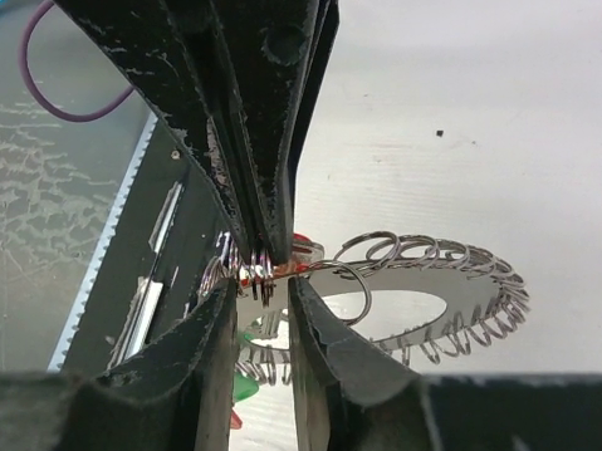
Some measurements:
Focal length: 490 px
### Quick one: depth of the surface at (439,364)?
Approximately 34.3 centimeters

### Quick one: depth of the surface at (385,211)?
Approximately 40.4 centimeters

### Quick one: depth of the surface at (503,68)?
Approximately 44.7 centimeters

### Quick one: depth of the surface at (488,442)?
Approximately 3.2 centimeters

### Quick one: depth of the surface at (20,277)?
Approximately 44.0 centimeters

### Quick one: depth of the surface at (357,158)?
Approximately 43.3 centimeters

